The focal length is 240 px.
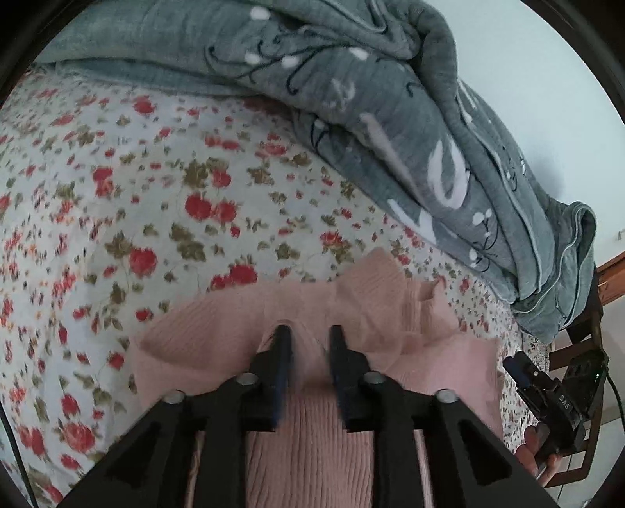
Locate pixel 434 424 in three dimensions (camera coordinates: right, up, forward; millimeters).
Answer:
(42, -52, 61)

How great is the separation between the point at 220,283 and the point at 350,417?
4.76 inches

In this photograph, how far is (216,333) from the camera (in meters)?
0.12

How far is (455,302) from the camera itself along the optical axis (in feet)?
0.98

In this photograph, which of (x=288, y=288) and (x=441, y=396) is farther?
(x=288, y=288)

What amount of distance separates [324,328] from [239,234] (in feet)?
0.31

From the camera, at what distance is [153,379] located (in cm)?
9.5

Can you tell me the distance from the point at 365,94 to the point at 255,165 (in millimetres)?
124

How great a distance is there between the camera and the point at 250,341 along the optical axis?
0.13m

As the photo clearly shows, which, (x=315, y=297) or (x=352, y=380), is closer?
(x=352, y=380)

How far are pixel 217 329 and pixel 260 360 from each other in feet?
0.14

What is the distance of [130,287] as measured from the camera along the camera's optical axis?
117mm

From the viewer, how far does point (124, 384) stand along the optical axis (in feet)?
0.31

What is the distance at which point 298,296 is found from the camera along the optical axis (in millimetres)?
162

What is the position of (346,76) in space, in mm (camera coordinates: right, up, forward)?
(34, 173, 159)

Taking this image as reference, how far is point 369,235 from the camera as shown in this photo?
0.815 ft

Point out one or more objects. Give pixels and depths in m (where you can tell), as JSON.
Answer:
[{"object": "dark wooden chair", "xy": [574, 352]}, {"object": "bulky grey-green blanket", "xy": [410, 117], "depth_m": 0.183}, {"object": "flowered bed sheet", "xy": [156, 219], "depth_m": 0.142}, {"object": "pink ribbed knit garment", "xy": [313, 442]}]

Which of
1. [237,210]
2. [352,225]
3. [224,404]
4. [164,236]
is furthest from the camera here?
[352,225]
